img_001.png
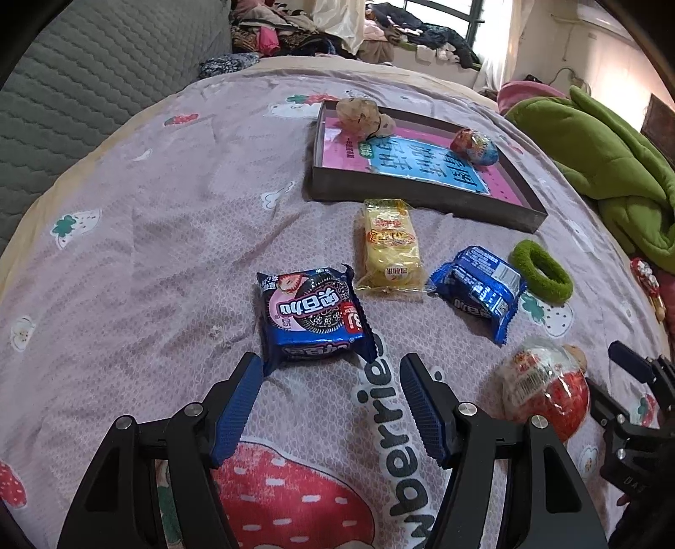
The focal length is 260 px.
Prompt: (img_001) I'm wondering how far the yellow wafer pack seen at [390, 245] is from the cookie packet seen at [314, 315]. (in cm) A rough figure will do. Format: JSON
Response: {"answer_cm": 8}

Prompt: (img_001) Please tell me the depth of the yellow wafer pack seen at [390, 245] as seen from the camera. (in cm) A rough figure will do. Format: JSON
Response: {"answer_cm": 18}

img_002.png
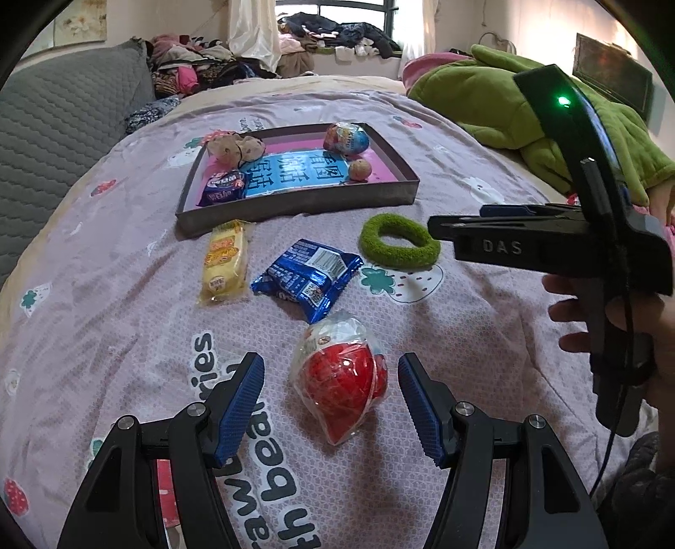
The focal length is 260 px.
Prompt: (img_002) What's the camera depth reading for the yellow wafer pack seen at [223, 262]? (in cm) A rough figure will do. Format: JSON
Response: {"answer_cm": 21}

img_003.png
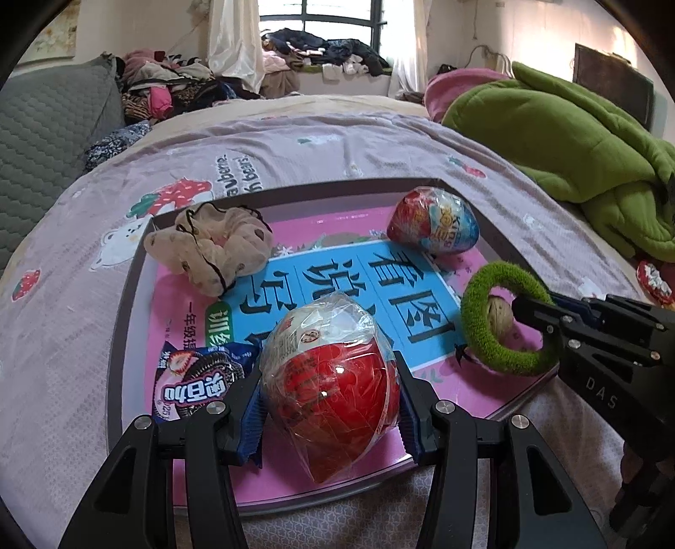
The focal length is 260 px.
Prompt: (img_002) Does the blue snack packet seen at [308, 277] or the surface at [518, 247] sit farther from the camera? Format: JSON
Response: {"answer": "blue snack packet seen at [308, 277]"}

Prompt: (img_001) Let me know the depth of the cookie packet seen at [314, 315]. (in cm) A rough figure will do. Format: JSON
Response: {"answer_cm": 14}

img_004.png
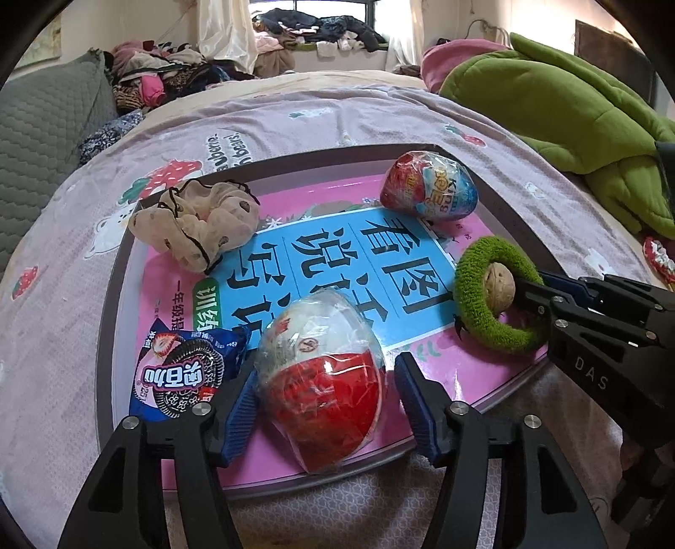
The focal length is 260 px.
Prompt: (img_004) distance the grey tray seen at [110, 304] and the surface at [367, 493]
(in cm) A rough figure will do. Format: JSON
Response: {"answer_cm": 18}

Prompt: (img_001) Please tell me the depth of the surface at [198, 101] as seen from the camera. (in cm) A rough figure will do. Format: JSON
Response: {"answer_cm": 41}

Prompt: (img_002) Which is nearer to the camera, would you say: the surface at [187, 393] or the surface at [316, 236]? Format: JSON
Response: {"answer": "surface at [187, 393]"}

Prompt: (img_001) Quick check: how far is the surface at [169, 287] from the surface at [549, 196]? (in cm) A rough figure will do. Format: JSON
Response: {"answer_cm": 57}

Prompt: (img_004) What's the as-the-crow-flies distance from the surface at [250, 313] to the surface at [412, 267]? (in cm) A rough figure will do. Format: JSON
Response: {"answer_cm": 11}

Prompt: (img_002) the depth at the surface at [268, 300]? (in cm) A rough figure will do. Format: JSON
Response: {"answer_cm": 21}

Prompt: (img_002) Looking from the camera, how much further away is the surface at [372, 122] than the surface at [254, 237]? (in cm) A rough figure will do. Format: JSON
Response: {"answer_cm": 23}

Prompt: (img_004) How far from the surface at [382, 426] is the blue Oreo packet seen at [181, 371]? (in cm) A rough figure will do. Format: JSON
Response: {"answer_cm": 10}

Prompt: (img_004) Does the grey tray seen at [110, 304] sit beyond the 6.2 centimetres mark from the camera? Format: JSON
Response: {"answer": true}

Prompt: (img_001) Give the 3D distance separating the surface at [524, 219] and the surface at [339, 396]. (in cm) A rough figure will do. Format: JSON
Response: {"answer_cm": 30}

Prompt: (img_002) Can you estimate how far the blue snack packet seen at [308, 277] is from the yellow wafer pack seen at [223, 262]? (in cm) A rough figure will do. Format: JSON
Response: {"answer_cm": 8}

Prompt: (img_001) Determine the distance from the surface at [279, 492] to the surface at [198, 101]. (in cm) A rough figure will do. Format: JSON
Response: {"answer_cm": 66}

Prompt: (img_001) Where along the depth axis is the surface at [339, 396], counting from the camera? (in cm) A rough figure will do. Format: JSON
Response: {"answer_cm": 14}

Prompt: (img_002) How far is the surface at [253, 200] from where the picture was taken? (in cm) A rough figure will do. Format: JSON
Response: {"answer_cm": 27}

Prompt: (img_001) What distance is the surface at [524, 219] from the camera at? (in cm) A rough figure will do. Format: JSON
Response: {"answer_cm": 25}

